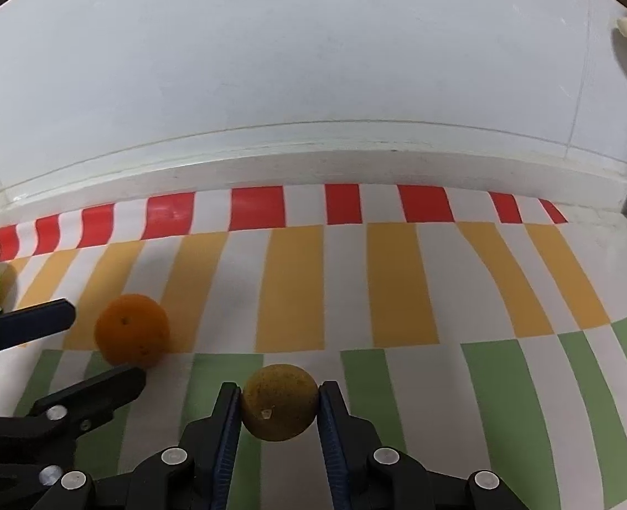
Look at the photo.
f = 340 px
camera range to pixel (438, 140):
26.4 centimetres
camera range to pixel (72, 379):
15.5 centimetres
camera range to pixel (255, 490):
11.7 centimetres
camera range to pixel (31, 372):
15.5 centimetres
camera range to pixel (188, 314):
19.3 centimetres
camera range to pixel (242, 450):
13.1 centimetres
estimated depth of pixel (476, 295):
19.9 centimetres
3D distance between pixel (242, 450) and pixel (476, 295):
16.3 centimetres
